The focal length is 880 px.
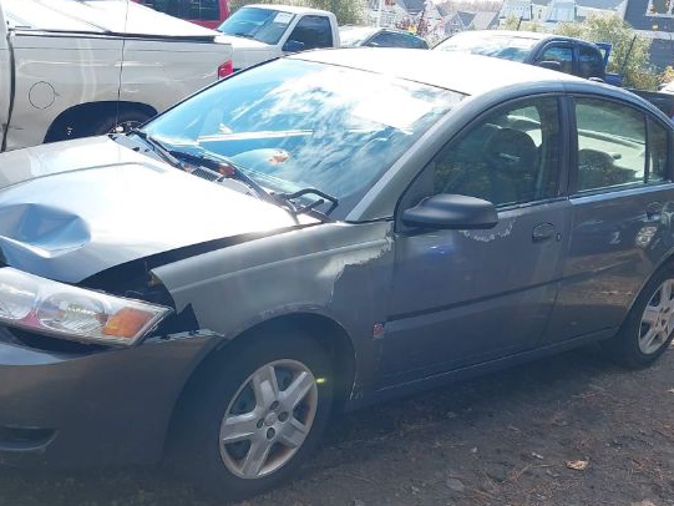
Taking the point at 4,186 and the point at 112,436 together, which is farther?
the point at 4,186

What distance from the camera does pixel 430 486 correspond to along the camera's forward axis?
3.83 m

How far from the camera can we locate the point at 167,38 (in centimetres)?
705

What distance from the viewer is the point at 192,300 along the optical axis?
3015 millimetres

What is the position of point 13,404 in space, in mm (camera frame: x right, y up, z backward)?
(-1071, -500, -2810)

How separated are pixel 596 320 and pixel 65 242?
10.2 ft

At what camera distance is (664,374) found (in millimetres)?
5693

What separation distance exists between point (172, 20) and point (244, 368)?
5476 millimetres

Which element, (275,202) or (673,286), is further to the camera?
(673,286)

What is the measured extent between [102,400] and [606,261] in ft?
9.78

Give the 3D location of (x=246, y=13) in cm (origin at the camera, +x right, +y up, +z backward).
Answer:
(-149, 390, -1440)

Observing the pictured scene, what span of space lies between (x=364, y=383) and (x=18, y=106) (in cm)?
395

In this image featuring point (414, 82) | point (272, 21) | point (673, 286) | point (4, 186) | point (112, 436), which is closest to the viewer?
point (112, 436)

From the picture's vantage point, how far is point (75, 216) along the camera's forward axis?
3265 millimetres

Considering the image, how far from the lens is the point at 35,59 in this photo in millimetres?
6318

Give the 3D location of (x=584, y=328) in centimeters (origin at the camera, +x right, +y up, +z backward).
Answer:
(137, -42, -496)

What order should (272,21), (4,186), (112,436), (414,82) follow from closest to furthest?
(112,436)
(4,186)
(414,82)
(272,21)

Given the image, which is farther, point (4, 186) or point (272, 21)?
point (272, 21)

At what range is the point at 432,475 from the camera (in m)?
3.93

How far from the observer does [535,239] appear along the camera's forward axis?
4.30 meters

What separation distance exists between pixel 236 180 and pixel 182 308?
969mm

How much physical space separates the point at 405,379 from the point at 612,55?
75.7 feet

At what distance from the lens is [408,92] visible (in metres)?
4.24
